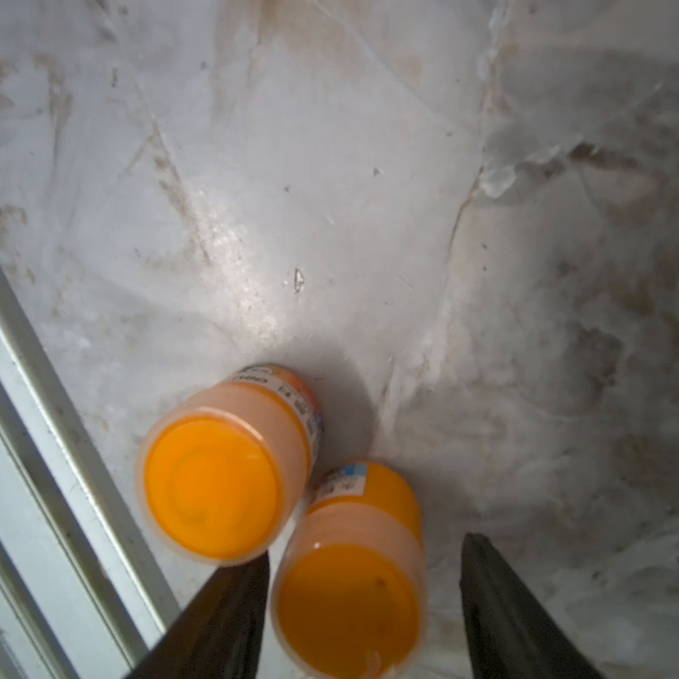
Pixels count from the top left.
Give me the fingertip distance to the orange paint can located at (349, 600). 1.8 centimetres from the fingertips.
